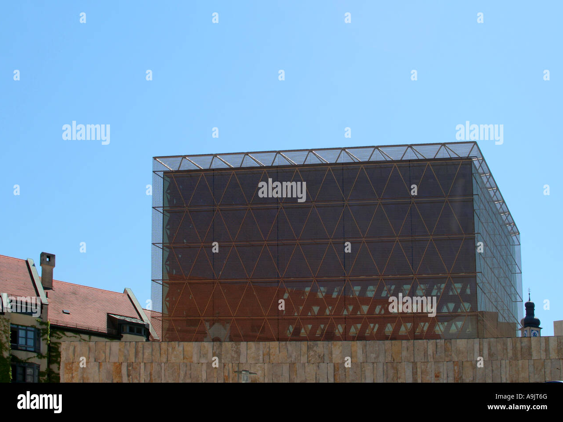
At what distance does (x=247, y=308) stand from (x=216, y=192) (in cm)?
826

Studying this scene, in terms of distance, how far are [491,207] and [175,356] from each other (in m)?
25.9

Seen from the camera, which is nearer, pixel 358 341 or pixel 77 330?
pixel 358 341

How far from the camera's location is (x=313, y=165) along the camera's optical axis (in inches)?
2126

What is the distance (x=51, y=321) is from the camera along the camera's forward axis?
57139 millimetres

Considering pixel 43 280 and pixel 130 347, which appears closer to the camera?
pixel 130 347

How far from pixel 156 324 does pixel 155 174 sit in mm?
18037

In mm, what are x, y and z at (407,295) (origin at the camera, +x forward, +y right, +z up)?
(51025, 8082, -5439)

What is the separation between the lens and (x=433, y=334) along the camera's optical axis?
50.8 m

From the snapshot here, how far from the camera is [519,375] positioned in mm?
46645

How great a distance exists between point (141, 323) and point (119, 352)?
1429cm

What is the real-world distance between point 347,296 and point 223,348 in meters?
8.65

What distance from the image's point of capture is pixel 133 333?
6323 centimetres

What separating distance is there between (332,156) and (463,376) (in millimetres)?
16853

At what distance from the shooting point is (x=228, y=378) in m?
48.8

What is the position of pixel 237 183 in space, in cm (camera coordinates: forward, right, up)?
(5457, -299, 189)

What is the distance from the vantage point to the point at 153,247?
180ft

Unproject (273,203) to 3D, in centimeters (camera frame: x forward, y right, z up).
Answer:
(5378, -51, 52)

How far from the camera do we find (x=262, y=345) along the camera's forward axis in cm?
4947

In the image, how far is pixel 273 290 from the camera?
2058 inches
